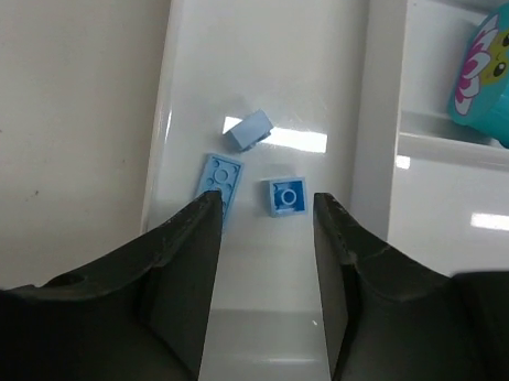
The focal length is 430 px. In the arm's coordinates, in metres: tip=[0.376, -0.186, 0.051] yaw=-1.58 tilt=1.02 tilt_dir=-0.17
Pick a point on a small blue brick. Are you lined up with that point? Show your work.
Small blue brick: pixel (255, 129)
Where the gripper would land if lowered straight down: (253, 202)
Error right in the image ~ -0.002 m
Error up in the image ~ 0.029 m
Image right, in the arm's axes = (cos(yaw), sin(yaw)) = (cos(-1.58), sin(-1.58)) = (-0.009, -1.000)
Image up, in the arm's axes = (-sin(yaw), cos(yaw)) = (1.000, -0.009)
Move = error right * image right + error up * image up = -0.002 * (-0.009, -1.000) + 0.029 * (1.000, -0.009) = (0.029, 0.002) m
Target = tip + move = (0.376, -0.186) + (0.029, 0.002) = (0.405, -0.184) m
Distance to move = sqrt(0.029**2 + 0.002**2) = 0.029 m
Lined up (within 0.02 m)? 0.029 >= 0.02, so no
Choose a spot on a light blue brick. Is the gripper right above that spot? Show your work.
Light blue brick: pixel (223, 171)
Where the gripper would land if lowered straight down: (253, 202)
Error right in the image ~ -0.013 m
Error up in the image ~ 0.013 m
Image right, in the arm's axes = (cos(yaw), sin(yaw)) = (cos(-1.58), sin(-1.58)) = (-0.009, -1.000)
Image up, in the arm's axes = (-sin(yaw), cos(yaw)) = (1.000, -0.009)
Move = error right * image right + error up * image up = -0.013 * (-0.009, -1.000) + 0.013 * (1.000, -0.009) = (0.013, 0.013) m
Target = tip + move = (0.376, -0.186) + (0.013, 0.013) = (0.389, -0.173) m
Distance to move = sqrt(0.013**2 + 0.013**2) = 0.018 m
Lined up (within 0.02 m)? 0.018 < 0.02, so yes
